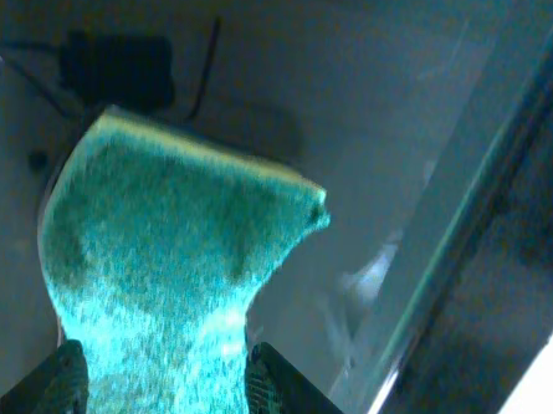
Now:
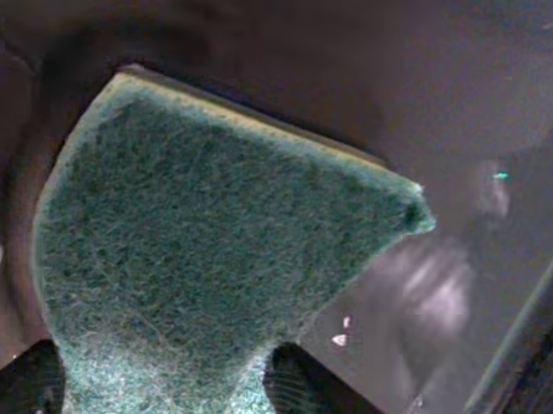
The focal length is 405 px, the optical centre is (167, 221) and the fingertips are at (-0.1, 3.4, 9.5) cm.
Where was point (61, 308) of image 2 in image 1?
[62, 286]
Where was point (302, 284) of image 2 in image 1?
[239, 267]
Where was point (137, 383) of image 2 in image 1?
[119, 341]
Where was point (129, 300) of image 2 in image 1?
[112, 279]
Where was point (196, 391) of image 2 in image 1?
[162, 344]
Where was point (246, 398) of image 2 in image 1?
[202, 355]
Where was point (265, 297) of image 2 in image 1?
[210, 277]
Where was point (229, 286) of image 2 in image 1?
[182, 269]
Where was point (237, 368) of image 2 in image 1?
[193, 328]
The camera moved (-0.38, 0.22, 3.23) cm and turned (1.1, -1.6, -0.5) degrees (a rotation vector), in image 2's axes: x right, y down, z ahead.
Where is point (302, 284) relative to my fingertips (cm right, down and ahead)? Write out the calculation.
Match in image 1: (239, 267)
Lens distortion: small
Without the rotation = (239, 267) rotated by (-1.1, 1.6, 0.5) degrees = (250, 276)
Parallax in x = 250 − 302 = -52 px
Pixels from centre = 250 − 167 = 83 px
Depth = (focal length × move right − pixels from centre × move ahead) / parallax = (405 × (-0.38) − 83 × 3.23) / (-52) = (-153.9 − 268.09) / (-52) = -421.99 / (-52) = 8.1 cm
Right of the camera = (x − centre x) × depth / focal length = (302 − 167) × 8.1 / 405 = 2.7 cm
Down from the camera = (y − centre y) × depth / focal length = (284 − 221) × 8.1 / 405 = 1.3 cm
Offset = (right, down, depth) − fingertips = (2.7, 1.3, 8.1) − (-0.1, 3.4, 9.5) = (2.8, -2.1, -1.4) cm
Between the fingers? no
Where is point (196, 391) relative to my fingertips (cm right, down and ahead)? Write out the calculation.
Match in image 1: (162, 344)
Lens distortion: small
Without the rotation = (162, 344) rotated by (-1.1, 1.6, 0.5) degrees = (172, 353)
Parallax in y = 353 − 391 = -38 px
Pixels from centre = 353 − 221 = 132 px
Depth = (focal length × move down − pixels from centre × move ahead) / parallax = (405 × 0.22 − 132 × 3.23) / (-38) = (89.1 − 426.36) / (-38) = -337.26 / (-38) = 8.9 cm
Right of the camera = (x − centre x) × depth / focal length = (196 − 167) × 8.9 / 405 = 0.6 cm
Down from the camera = (y − centre y) × depth / focal length = (391 − 221) × 8.9 / 405 = 3.7 cm
Offset = (right, down, depth) − fingertips = (0.6, 3.7, 8.9) − (-0.1, 3.4, 9.5) = (0.7, 0.3, -0.6) cm
Between the fingers? yes
